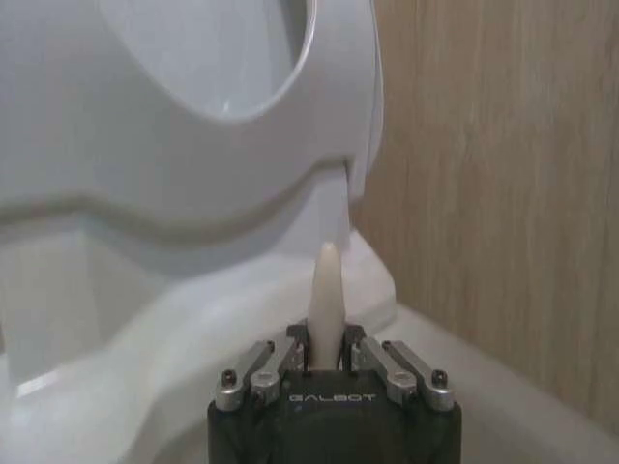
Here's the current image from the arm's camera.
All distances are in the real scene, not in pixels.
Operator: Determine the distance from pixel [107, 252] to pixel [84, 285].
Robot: 2.0 cm
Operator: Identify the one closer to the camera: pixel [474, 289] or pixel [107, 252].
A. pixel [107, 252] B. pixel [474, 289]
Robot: A
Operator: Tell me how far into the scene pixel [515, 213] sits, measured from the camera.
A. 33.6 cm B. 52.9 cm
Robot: B
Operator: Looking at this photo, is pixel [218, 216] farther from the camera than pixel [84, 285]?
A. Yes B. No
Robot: A
